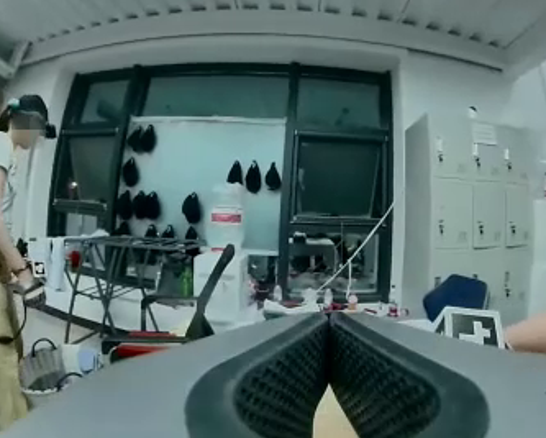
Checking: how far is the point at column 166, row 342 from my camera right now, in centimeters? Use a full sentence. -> The distance from the camera to the point at column 166, row 342 is 109.2 cm.
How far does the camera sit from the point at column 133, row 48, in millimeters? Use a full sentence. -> The z-distance from the camera to the point at column 133, row 48 is 2448 mm.
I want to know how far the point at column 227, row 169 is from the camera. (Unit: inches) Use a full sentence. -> In this image, the depth of the point at column 227, row 169 is roughly 105.6 in.
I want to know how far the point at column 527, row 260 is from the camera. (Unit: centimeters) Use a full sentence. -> Looking through the camera, the point at column 527, row 260 is about 142.6 cm away.
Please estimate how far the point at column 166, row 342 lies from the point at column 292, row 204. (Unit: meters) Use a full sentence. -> The distance from the point at column 166, row 342 to the point at column 292, row 204 is 1.763 m.
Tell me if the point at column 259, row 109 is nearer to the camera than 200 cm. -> nope
